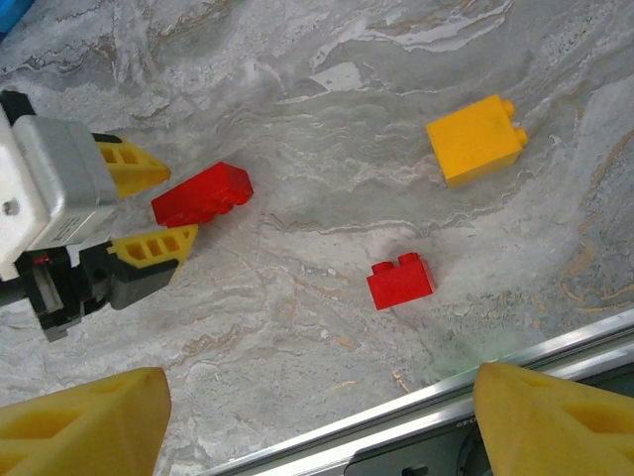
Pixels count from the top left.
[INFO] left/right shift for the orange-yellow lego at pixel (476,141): 0.080 meters right
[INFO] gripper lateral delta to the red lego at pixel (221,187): 0.063 meters left
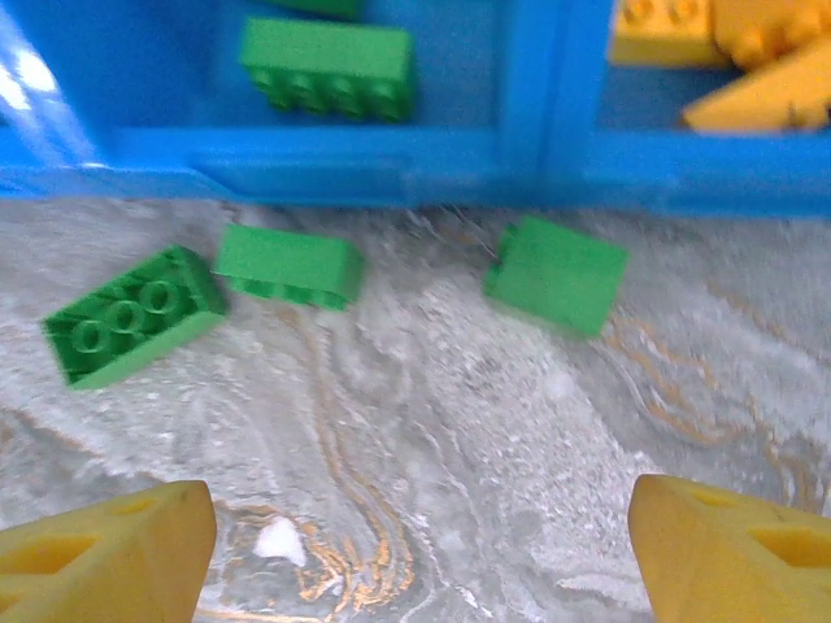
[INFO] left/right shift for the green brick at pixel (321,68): 0.036 meters left
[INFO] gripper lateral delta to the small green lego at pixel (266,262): 0.055 meters left
